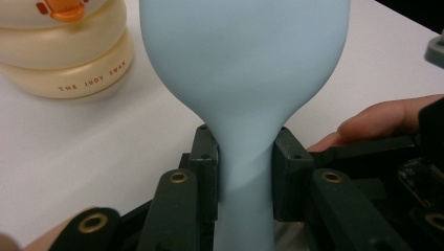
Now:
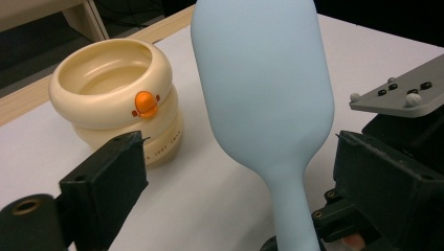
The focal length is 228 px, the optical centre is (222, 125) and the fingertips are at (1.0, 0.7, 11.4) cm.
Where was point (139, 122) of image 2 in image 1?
[59, 30]
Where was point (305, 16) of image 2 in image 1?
out of view
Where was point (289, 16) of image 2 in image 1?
out of view
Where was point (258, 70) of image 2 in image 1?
out of view
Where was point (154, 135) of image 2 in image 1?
[84, 55]
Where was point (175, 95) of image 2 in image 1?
[121, 8]
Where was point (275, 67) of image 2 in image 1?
out of view
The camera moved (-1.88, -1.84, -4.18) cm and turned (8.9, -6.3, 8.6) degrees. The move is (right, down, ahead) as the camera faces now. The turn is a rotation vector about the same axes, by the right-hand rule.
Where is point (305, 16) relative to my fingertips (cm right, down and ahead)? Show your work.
Match in image 1: out of view, so can't triangulate
Depth ≈ 12.3 cm
Right of the camera = (x - centre x) * depth / focal length = (305 - 222) * 12.3 / 228 = 4.5 cm
Down from the camera = (y - centre y) * depth / focal length = (16 - 125) * 12.3 / 228 = -5.9 cm
Offset = (right, down, depth) - fingertips = (4.5, -5.9, 12.3) - (1.0, 0.7, 11.4) = (3.5, -6.6, 0.9) cm
Would closing now pinch that exact spot? no
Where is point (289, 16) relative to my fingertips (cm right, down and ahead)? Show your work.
Match in image 1: out of view, so can't triangulate
Depth ≈ 12.1 cm
Right of the camera = (x - centre x) * depth / focal length = (289 - 222) * 12.1 / 228 = 3.6 cm
Down from the camera = (y - centre y) * depth / focal length = (16 - 125) * 12.1 / 228 = -5.8 cm
Offset = (right, down, depth) - fingertips = (3.6, -5.8, 12.1) - (1.0, 0.7, 11.4) = (2.6, -6.5, 0.7) cm
Would closing now pinch that exact spot? no
